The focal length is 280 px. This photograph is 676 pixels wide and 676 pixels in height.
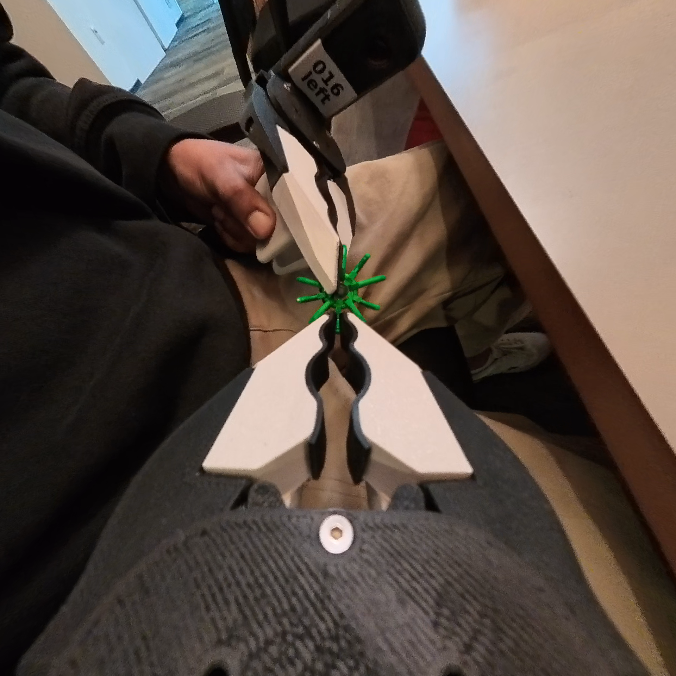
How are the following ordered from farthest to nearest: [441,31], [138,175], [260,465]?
1. [441,31]
2. [138,175]
3. [260,465]

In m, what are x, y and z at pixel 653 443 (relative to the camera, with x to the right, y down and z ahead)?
(0.102, 0.034, 0.092)

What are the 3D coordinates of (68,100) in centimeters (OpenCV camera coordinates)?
(-20.9, -18.4, 22.0)

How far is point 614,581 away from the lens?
11.6cm

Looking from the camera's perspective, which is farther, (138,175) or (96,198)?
(138,175)

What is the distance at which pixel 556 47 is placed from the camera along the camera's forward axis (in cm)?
20.2

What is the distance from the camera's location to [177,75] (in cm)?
312.3

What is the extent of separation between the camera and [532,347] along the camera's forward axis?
70.6cm

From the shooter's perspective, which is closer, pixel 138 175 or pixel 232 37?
pixel 138 175

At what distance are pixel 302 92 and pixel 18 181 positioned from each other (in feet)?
0.575

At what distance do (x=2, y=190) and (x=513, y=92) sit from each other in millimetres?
305

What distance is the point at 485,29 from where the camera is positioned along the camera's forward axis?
24.3 centimetres

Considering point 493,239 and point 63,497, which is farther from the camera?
point 493,239

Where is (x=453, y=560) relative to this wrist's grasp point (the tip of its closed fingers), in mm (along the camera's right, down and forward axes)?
(19, 51, -106)

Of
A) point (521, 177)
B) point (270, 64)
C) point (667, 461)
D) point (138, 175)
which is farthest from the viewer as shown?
point (270, 64)

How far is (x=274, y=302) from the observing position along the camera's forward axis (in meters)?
0.223

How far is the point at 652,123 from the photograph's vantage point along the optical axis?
0.147 metres

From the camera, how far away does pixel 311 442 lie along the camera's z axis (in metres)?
0.070

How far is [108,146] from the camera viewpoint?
0.221 m

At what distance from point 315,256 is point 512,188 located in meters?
0.113

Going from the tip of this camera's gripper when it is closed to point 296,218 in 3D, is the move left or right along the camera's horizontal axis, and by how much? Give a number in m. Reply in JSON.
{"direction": "left", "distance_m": 0.021}

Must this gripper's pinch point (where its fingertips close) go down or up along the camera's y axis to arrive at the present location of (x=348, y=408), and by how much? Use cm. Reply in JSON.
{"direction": "down", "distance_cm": 6.0}

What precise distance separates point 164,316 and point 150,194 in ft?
0.463

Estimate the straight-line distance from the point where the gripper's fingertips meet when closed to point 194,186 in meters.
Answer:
0.153

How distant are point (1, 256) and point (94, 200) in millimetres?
74

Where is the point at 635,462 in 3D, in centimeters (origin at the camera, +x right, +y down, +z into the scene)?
(10.5, 4.4, 10.0)

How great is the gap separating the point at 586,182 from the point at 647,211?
3.0 cm
